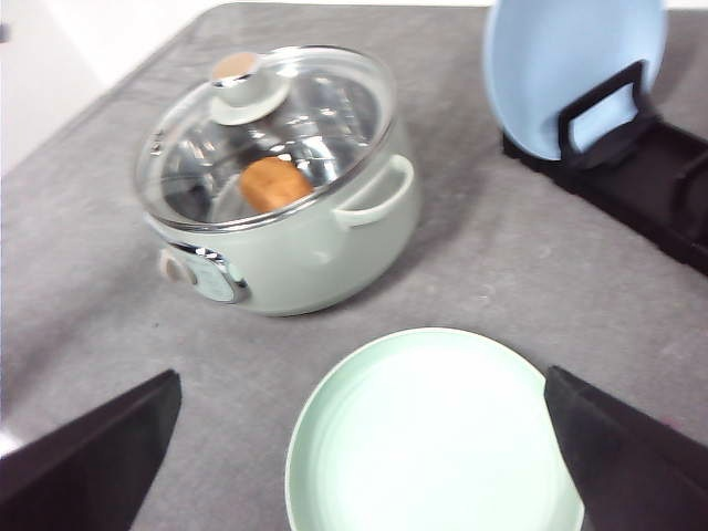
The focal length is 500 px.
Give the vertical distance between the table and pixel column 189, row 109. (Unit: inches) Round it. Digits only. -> 6
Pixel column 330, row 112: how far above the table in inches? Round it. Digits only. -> 4
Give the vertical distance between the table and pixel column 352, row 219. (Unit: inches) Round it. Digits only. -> 5
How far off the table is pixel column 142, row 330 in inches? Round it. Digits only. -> 0
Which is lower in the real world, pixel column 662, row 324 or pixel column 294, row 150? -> pixel column 662, row 324
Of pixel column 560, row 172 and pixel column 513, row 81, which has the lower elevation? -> pixel column 560, row 172
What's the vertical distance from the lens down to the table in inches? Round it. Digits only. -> 15
